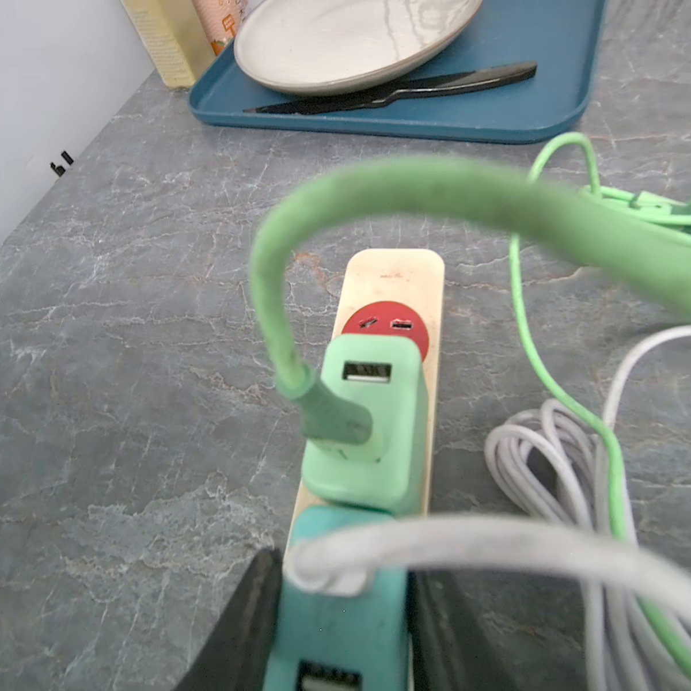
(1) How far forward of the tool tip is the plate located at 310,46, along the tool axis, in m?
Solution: Close to 0.339 m.
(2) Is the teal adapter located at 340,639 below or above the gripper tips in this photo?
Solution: The teal adapter located at 340,639 appears below the gripper tips in the photo.
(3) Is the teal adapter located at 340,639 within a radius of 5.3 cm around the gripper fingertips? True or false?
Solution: true
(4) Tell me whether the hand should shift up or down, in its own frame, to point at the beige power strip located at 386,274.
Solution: You'd move up.
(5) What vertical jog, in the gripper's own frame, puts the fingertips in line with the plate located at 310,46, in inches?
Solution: Go 6.0 in up.
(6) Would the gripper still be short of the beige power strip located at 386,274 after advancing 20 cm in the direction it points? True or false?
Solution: false
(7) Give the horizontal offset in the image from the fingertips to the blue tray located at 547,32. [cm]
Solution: 14.6 cm right, approximately.
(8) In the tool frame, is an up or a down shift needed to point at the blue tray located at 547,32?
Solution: It's up in the gripper's frame.
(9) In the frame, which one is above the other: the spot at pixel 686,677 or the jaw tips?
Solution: In the frame, the jaw tips are above the spot at pixel 686,677.
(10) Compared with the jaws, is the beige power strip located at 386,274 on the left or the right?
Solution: The beige power strip located at 386,274? right.
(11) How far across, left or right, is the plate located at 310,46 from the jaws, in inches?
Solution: 1.2 in left, roughly.
